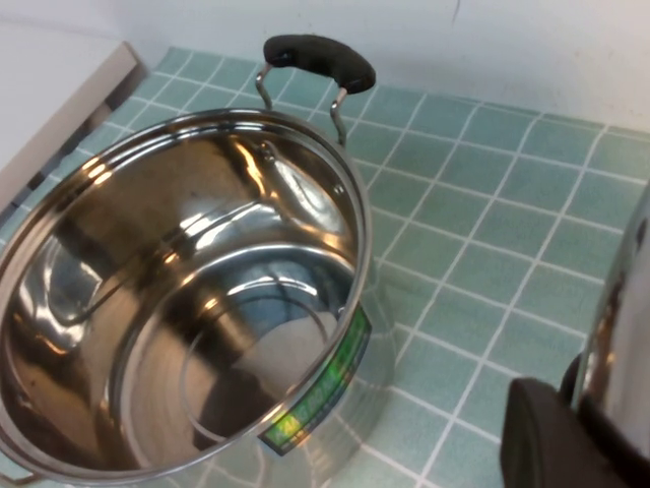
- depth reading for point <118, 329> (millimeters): 438
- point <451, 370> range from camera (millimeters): 390
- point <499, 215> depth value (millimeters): 447
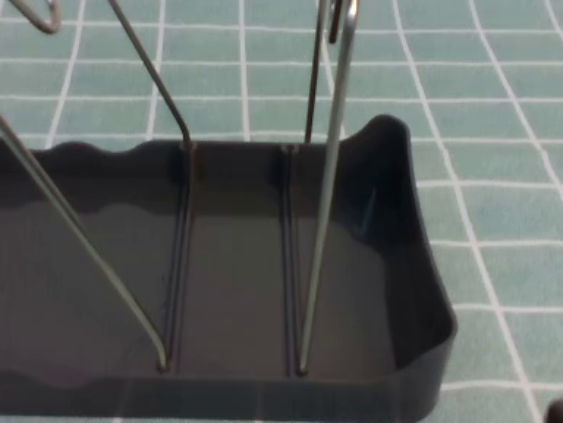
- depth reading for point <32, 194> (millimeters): 415
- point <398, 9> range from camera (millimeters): 589
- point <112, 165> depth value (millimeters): 420
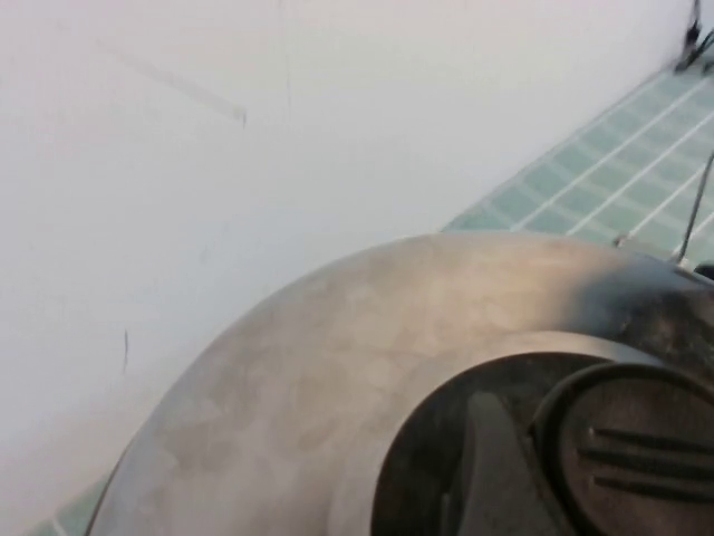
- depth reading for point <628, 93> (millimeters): 766
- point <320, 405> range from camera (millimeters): 138
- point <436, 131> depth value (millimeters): 532
